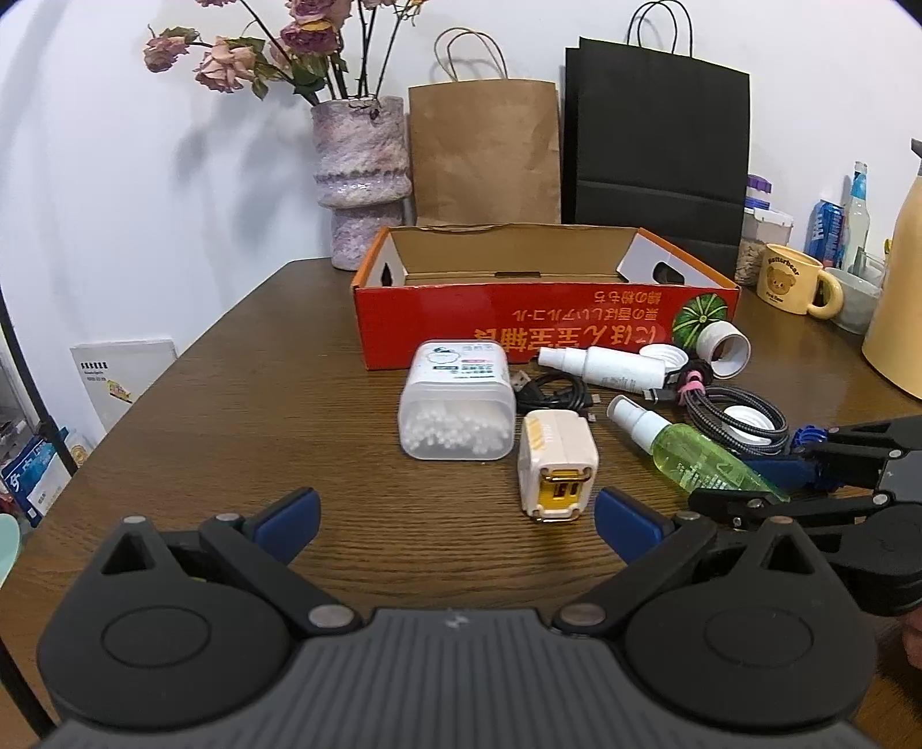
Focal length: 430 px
Input: If pixel rows were numbered from the bottom of the photo upward, which of the yellow mug or the green spray bottle at pixel (x=683, y=453) would sit on a lower-numbered row?
A. the green spray bottle
B. the yellow mug
Output: A.
Input: A person facing the same way as the camera: which side of the vase is the green spray bottle at pixel (x=683, y=453) on for them, right or left?
A. right
B. left
Output: A.
Input: Does moving the vase leftward, as the camera sees it, eat into the gap between it and the yellow mug?
A. no
B. yes
Output: A.
Input: Would the vase need a longer hook than the green spray bottle at pixel (x=683, y=453) to pull it in to the camera?
A. no
B. yes
Output: B.
Input: A time-of-flight sensor at the camera times light round trips. Which gives the longer round trip: the vase or the green spray bottle at pixel (x=683, y=453)?
A. the green spray bottle
B. the vase
Output: B.
Input: From the camera's own point of view, is the yellow mug toward its left or right?
A. left
B. right
Output: B.
